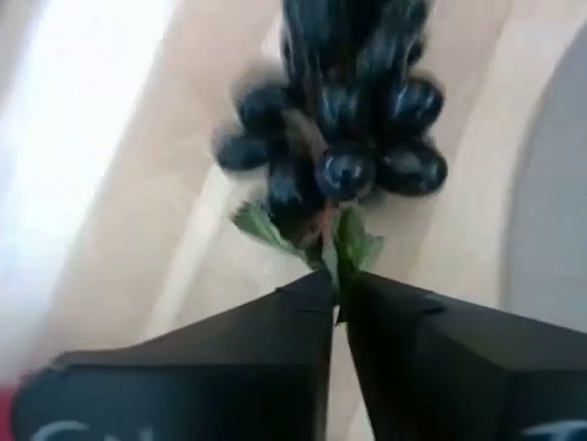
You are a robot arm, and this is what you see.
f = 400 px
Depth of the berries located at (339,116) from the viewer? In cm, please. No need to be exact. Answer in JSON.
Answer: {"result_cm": 13}
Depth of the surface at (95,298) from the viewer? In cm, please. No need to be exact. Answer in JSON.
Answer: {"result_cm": 19}
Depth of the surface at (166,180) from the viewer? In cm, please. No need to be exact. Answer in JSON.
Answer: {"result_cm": 19}
